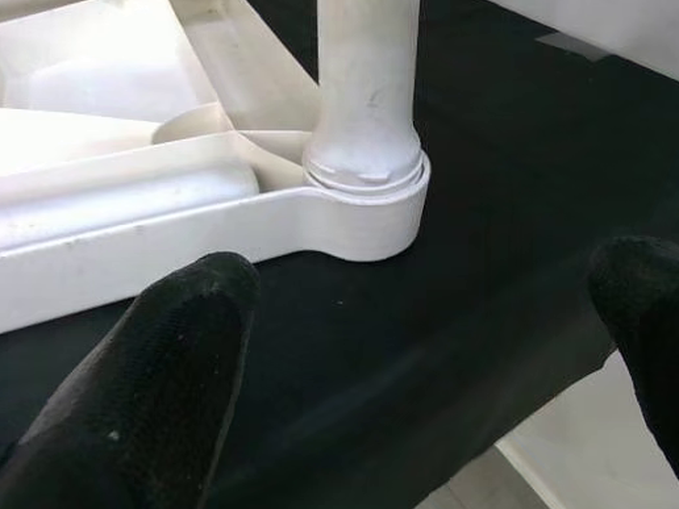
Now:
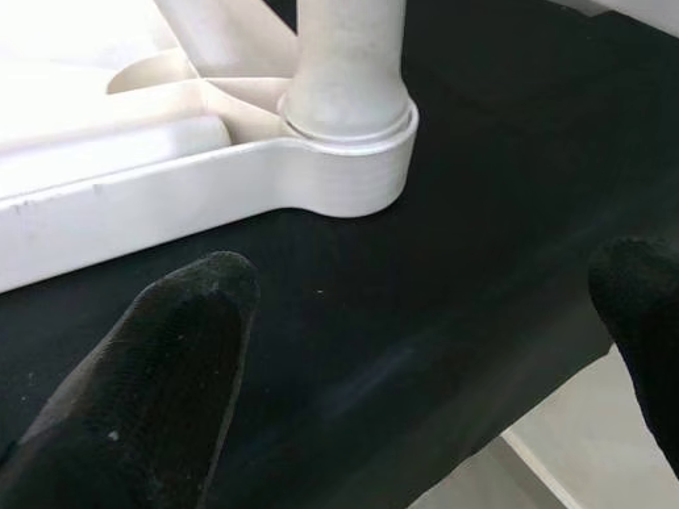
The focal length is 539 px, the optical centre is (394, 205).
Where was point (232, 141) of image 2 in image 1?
[260, 189]
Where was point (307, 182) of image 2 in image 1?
[326, 226]
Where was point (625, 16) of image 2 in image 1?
[625, 60]
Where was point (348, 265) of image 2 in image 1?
[363, 303]
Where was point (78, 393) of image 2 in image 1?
on the gripper
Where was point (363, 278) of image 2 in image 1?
[378, 316]
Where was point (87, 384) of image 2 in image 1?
on the gripper
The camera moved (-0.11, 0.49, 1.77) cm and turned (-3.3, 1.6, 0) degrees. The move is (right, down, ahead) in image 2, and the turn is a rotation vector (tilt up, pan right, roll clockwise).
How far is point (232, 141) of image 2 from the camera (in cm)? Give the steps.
Match in image 1: (260, 189)
Lens distortion: small
Without the rotation = (260, 189) rotated by (3.3, -1.6, 0) degrees = (243, 158)
Parallax in y = 158 - 141 = 17 px
Pixels from centre = 158 - 205 = -47 px
Depth = (focal length × move down - pixels from centre × move ahead) / parallax = (539 × 0.49 - (-47) × 1.77) / 17 = (264.11 - (-83.19)) / 17 = 347.3 / 17 = 20.4 cm
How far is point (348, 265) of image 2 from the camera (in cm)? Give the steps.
Match in image 1: (363, 303)
Lens distortion: small
Without the rotation = (363, 303) rotated by (3.3, -1.6, 0) degrees = (348, 271)
Parallax in y = 271 - 265 = 6 px, too small to triangulate
Estimated depth ≈ 20.8 cm
